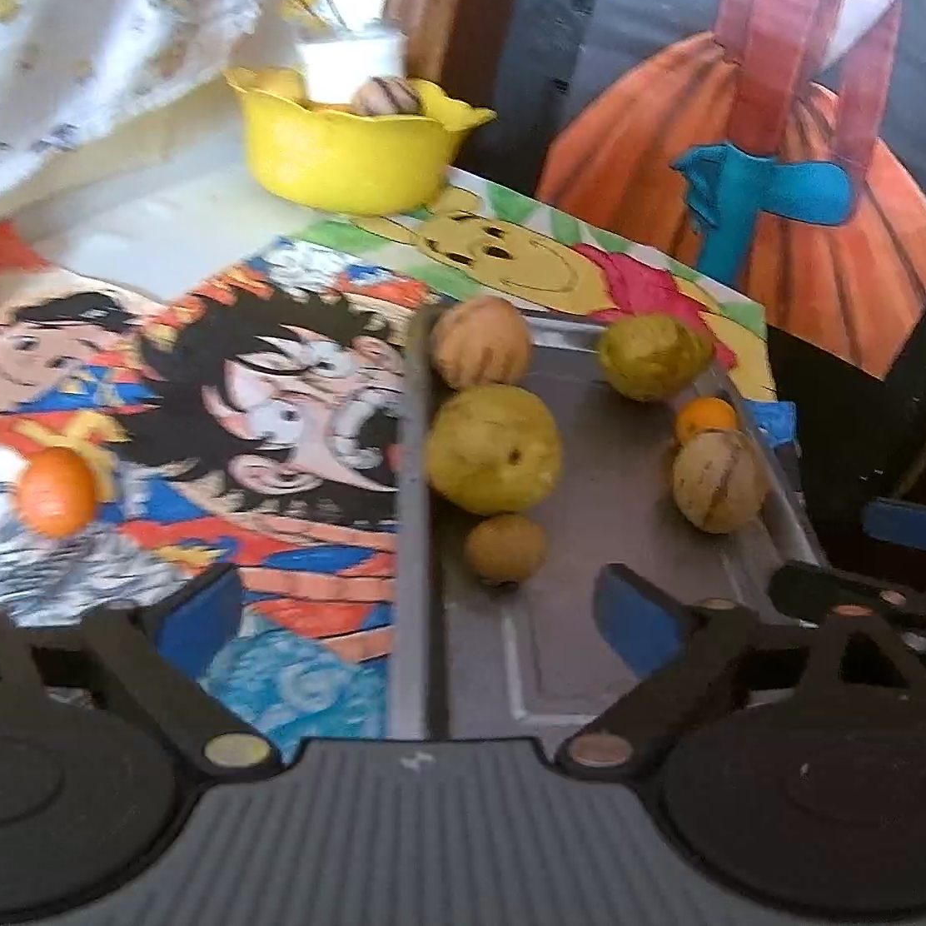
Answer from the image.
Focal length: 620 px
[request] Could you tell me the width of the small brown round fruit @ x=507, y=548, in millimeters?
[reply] approx. 31 mm
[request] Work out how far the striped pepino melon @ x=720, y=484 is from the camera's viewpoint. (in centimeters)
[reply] approx. 25 cm
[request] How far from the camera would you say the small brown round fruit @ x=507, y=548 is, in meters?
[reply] approx. 0.22 m
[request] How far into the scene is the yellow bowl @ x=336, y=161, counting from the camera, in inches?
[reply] approx. 16 in
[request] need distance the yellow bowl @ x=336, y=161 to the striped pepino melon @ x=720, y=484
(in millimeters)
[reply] approx. 336 mm
